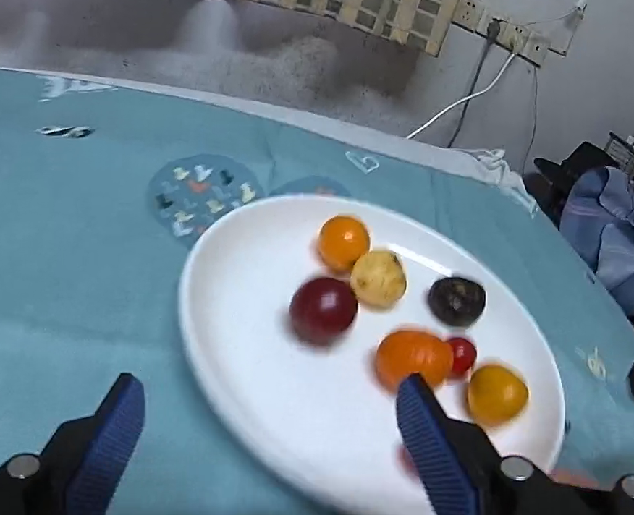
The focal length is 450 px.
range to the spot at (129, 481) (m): 0.16
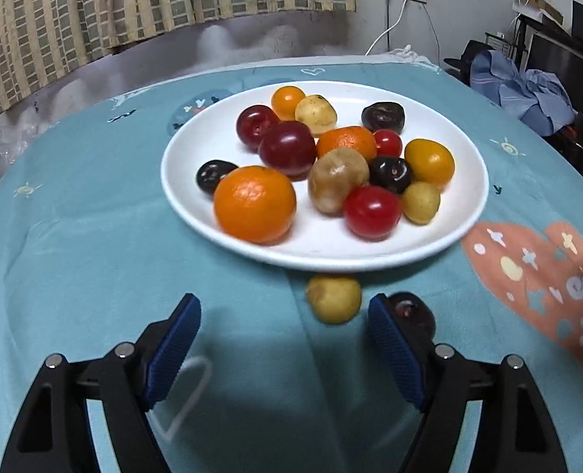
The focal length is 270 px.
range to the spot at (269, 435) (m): 0.09
